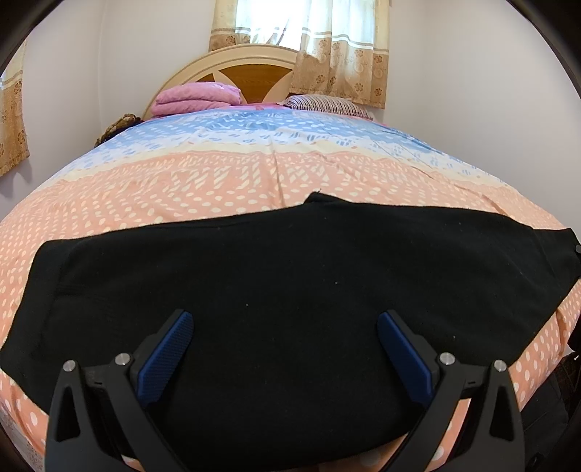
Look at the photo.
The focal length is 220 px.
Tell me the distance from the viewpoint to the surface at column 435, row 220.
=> 16.1 cm
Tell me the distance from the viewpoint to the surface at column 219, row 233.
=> 14.6 cm
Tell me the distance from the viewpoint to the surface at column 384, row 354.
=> 9.0 cm
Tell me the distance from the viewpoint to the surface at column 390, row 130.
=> 96.0 cm
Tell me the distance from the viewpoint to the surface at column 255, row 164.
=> 31.5 cm
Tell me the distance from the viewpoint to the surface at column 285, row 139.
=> 45.1 cm
